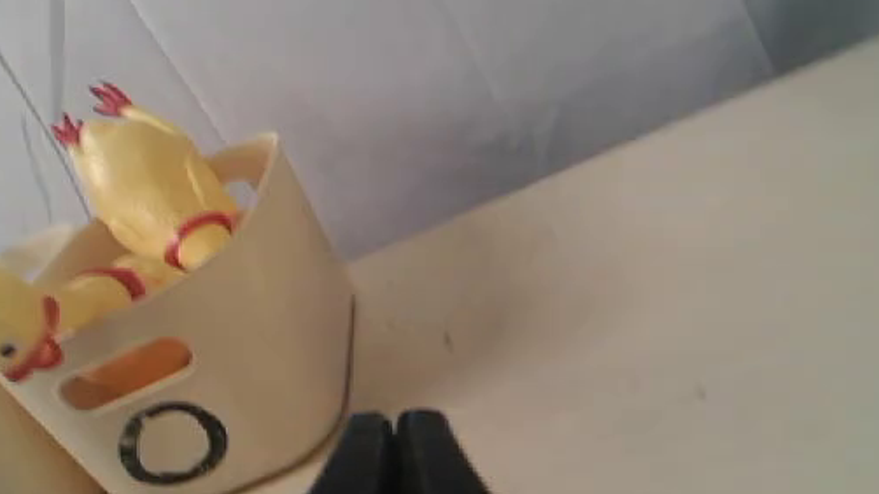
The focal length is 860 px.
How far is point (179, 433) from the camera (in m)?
0.483
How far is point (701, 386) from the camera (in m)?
0.412
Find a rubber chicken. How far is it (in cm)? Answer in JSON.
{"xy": [154, 191], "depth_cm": 58.7}
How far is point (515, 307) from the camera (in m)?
0.545
